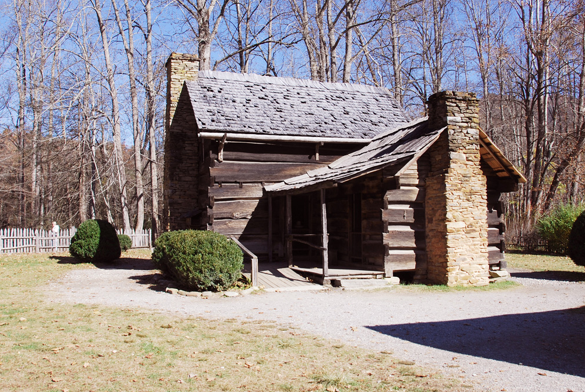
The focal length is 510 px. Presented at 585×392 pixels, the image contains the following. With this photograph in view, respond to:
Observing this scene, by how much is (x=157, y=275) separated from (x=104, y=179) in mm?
24072

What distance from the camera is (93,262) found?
18701 mm

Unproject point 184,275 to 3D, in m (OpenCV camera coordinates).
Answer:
(-2.40, 1.74, 11.44)

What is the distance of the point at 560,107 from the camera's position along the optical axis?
35613 millimetres

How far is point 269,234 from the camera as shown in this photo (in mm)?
15863

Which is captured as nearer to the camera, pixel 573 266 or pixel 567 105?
pixel 573 266

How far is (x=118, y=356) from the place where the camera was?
21.3 feet

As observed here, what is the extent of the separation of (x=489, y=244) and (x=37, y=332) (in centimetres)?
1085

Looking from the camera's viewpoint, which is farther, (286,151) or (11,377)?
(286,151)

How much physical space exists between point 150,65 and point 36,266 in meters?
12.8

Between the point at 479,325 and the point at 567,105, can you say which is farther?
the point at 567,105

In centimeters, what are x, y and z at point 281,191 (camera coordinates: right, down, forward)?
(-31, -13, 1439)

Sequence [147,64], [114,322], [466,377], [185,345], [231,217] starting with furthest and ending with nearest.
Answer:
1. [147,64]
2. [231,217]
3. [114,322]
4. [185,345]
5. [466,377]

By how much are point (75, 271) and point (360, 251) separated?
29.9 ft

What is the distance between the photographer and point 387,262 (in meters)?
12.5

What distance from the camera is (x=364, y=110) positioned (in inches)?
716

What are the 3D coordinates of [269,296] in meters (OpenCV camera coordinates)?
(-0.51, 2.20, 11.35)

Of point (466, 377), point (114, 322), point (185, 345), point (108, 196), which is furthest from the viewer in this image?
point (108, 196)

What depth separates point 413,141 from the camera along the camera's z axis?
504 inches

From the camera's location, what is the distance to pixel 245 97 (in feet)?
55.8

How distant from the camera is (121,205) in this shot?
38122mm

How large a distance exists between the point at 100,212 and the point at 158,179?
6.99m

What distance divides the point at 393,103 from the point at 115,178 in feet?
67.1
